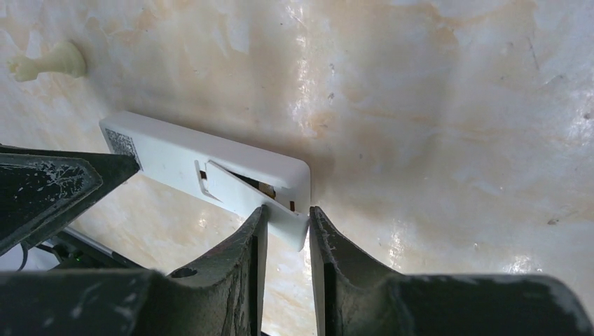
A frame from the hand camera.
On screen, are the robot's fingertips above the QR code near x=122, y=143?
No.
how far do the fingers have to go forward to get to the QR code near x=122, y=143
6 cm.
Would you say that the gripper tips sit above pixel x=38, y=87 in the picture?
No.
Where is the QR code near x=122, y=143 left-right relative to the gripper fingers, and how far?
Left by 11 cm.
